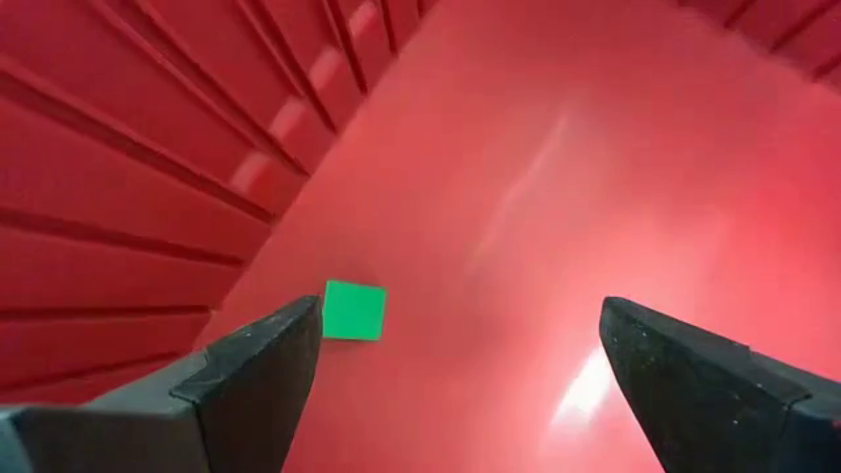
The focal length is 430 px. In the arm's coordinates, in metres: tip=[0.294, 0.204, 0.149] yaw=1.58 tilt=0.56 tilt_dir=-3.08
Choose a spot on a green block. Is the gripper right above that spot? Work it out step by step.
Green block: pixel (355, 301)
Going straight down, the gripper lands at: (450, 325)
Error right in the picture: about -0.054 m
Error up in the picture: about 0.012 m
Picture right, in the arm's axes = (cos(yaw), sin(yaw)) = (cos(1.58), sin(1.58)) = (-0.009, 1.000)
Picture up, in the arm's axes = (-sin(yaw), cos(yaw)) = (-1.000, -0.009)
Move = error right * picture right + error up * picture up = -0.054 * (-0.009, 1.000) + 0.012 * (-1.000, -0.009) = (-0.012, -0.054) m
Goal = tip + move = (0.294, 0.204) + (-0.012, -0.054) = (0.282, 0.150) m
Distance to move = sqrt((-0.012)^2 + (-0.054)^2) = 0.055 m
Lined up (within 0.02 m)? 0.055 >= 0.02, so no
